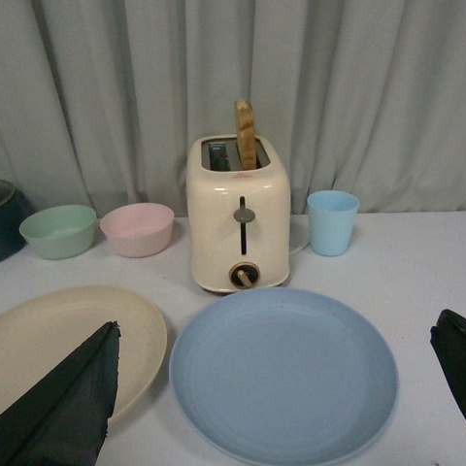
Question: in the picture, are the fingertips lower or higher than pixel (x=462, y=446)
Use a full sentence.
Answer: The fingertips are higher in the picture.

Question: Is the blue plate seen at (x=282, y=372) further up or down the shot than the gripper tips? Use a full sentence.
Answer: The blue plate seen at (x=282, y=372) is further down in the shot.

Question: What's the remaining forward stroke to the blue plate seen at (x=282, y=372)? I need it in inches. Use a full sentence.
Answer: To be level with the blue plate seen at (x=282, y=372), the gripper must still advance 8.1 in.

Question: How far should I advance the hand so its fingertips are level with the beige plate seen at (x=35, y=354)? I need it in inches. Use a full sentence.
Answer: For the fingertips to be even with the beige plate seen at (x=35, y=354), the arm must advance 9.2 in.

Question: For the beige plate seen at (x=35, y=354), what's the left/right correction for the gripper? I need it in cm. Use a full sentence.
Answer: The off-center distance of the beige plate seen at (x=35, y=354) from the gripper centerline is 22.8 cm left.

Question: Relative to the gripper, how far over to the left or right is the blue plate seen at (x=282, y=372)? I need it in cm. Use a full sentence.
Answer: Compared with the fingertips, the blue plate seen at (x=282, y=372) sits off to the side by 4.8 cm right.

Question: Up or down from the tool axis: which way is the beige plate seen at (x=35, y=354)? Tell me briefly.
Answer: It's down.

